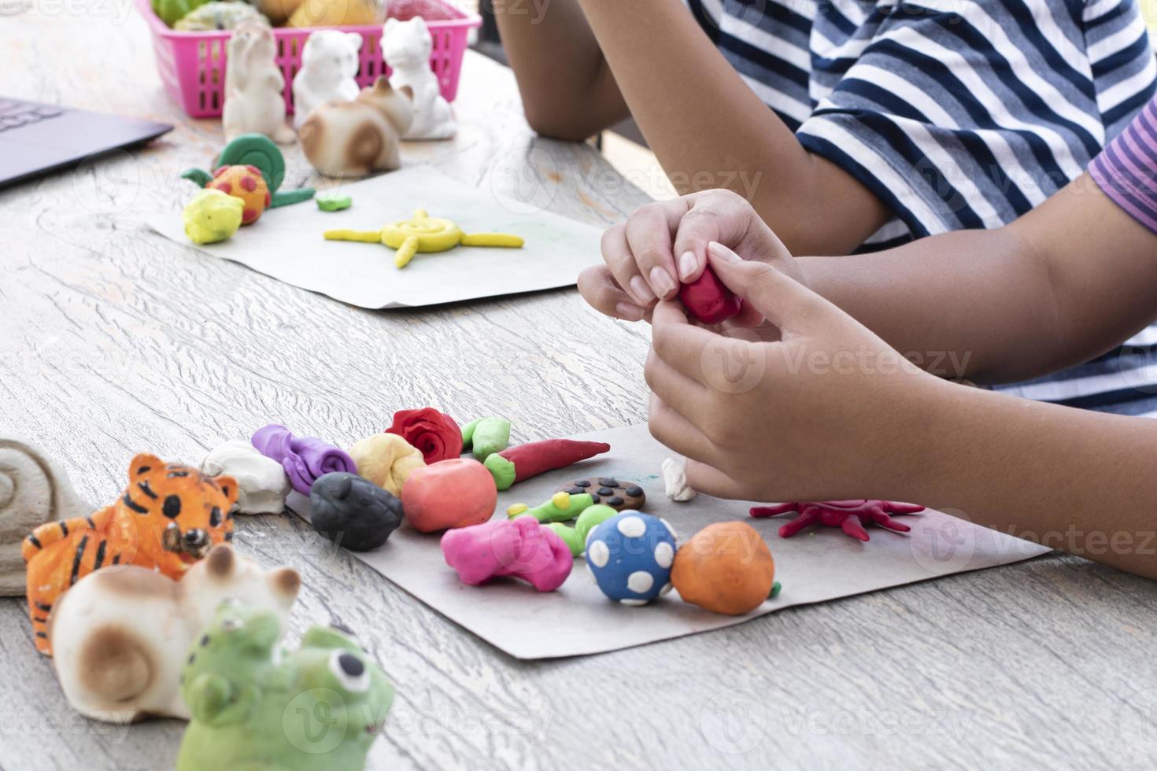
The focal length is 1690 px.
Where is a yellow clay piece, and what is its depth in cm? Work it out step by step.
Position in the image: (423, 237)
Opposite edges: (325, 234), (524, 241)
Size in the image = √((524 - 325)² + (241 - 234)²) = 199 px
Real size ≈ 9.3 cm
Distance = focal length × real size / size in the image = 1690 × 9.3 / 199 = 79.0 cm
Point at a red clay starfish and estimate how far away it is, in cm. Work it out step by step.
Position in the image: (841, 516)
Opposite edges: (751, 514), (922, 509)
Size in the image = √((922 - 751)² + (514 - 509)²) = 171 px
Real size ≈ 5.7 cm
Distance = focal length × real size / size in the image = 1690 × 5.7 / 171 = 56.3 cm
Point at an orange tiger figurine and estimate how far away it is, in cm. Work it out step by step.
Position in the image: (130, 533)
Opposite edges: (28, 584), (236, 482)
Size in the image = √((236 - 28)² + (584 - 482)²) = 232 px
Real size ≈ 6.6 cm
Distance = focal length × real size / size in the image = 1690 × 6.6 / 232 = 48.1 cm
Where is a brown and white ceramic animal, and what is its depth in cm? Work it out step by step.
Position in the image: (150, 630)
Opposite edges: (58, 676), (292, 568)
Size in the image = √((292 - 58)² + (676 - 568)²) = 258 px
Real size ≈ 6.9 cm
Distance = focal length × real size / size in the image = 1690 × 6.9 / 258 = 45.2 cm
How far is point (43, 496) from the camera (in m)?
0.51
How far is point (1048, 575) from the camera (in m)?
0.54
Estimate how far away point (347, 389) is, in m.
0.64
